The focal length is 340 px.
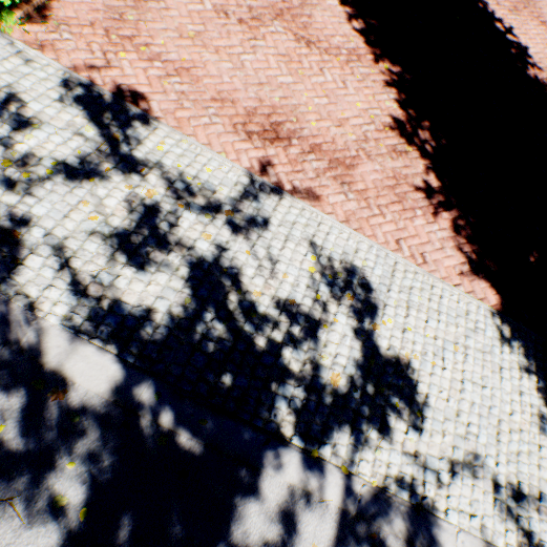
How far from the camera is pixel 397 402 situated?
14.2 feet

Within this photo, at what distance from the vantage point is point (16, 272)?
148 inches

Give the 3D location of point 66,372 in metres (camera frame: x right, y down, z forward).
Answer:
(-2.10, 1.01, 3.50)

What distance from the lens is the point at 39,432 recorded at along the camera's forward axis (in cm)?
324

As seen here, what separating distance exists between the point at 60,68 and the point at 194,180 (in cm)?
258

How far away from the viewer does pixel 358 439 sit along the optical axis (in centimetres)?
402

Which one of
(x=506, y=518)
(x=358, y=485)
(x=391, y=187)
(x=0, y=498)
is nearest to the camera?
(x=0, y=498)

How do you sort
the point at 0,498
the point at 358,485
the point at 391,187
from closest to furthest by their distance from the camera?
the point at 0,498
the point at 358,485
the point at 391,187

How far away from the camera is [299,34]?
6.62m

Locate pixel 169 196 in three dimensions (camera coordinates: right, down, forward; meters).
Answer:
(-1.40, -1.04, 4.67)

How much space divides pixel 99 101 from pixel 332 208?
12.5 feet

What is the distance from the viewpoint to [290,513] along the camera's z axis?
351 cm

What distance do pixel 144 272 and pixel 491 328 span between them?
5.40 metres

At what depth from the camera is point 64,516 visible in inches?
120

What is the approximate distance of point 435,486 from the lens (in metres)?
4.03

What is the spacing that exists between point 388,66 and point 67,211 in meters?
6.66

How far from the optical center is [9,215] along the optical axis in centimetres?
397

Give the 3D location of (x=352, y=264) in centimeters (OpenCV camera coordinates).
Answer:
(122, -14, 510)

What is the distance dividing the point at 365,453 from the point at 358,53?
730cm

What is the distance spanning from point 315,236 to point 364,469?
316 centimetres

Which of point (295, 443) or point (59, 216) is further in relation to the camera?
point (59, 216)

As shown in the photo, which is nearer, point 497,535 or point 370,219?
point 497,535

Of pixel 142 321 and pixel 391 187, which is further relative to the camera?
pixel 391 187
